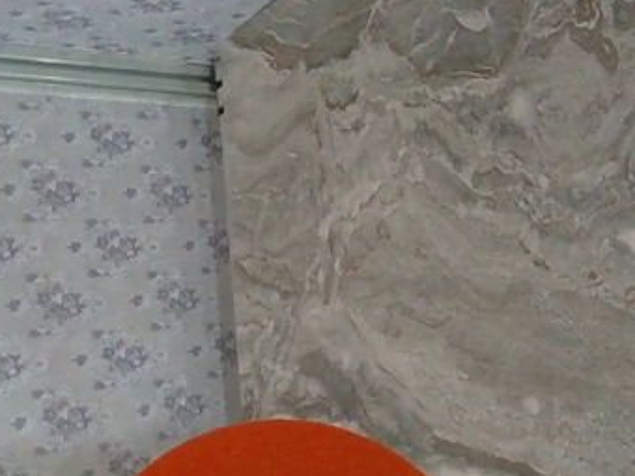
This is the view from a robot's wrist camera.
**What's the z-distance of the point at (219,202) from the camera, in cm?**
Around 83.5 cm.

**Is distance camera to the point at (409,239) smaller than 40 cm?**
no

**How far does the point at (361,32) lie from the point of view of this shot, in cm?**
Depth: 56.7 cm.

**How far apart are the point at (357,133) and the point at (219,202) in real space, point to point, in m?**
Roughly 0.303 m.

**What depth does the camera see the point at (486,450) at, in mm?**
463 mm, roughly.

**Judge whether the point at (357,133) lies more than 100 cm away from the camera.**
no

